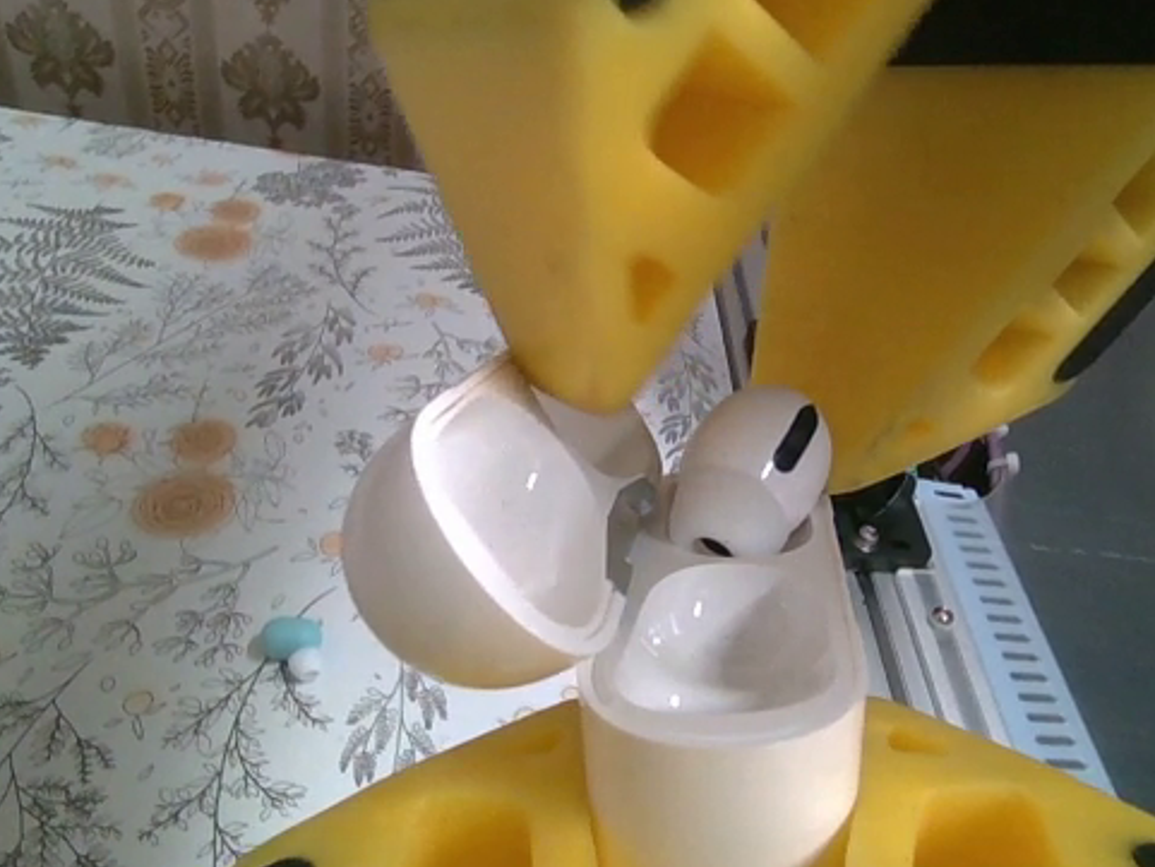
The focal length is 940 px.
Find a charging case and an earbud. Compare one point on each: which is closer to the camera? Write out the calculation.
Charging case: at (719, 704), depth ≈ 6.8 cm
Earbud: at (743, 481), depth ≈ 9.1 cm
Comparison: 6.8 < 9.1
Closer: charging case
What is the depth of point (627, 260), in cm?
7.3
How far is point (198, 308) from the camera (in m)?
0.50
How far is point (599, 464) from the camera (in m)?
0.09
